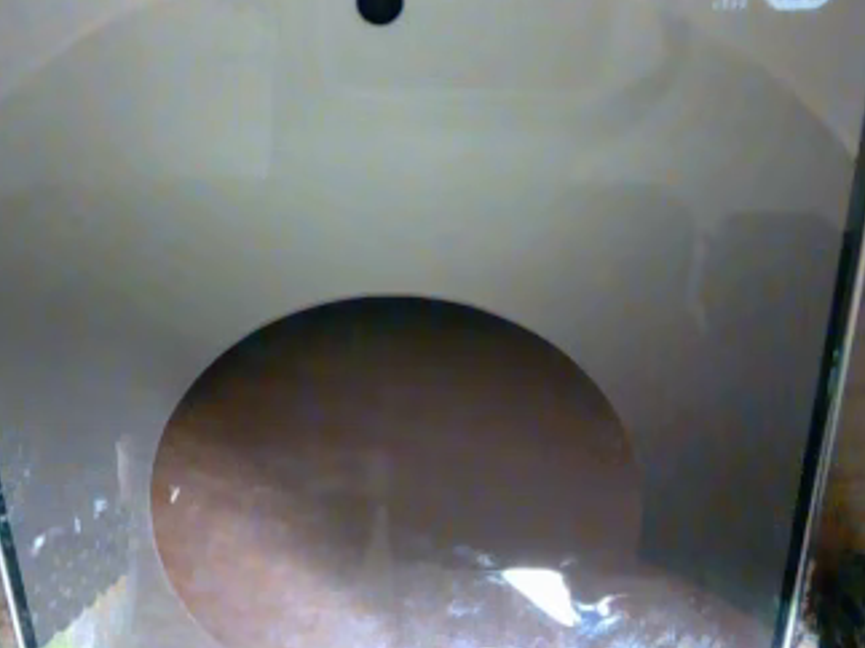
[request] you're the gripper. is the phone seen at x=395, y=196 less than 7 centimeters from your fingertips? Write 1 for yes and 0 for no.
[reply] 1
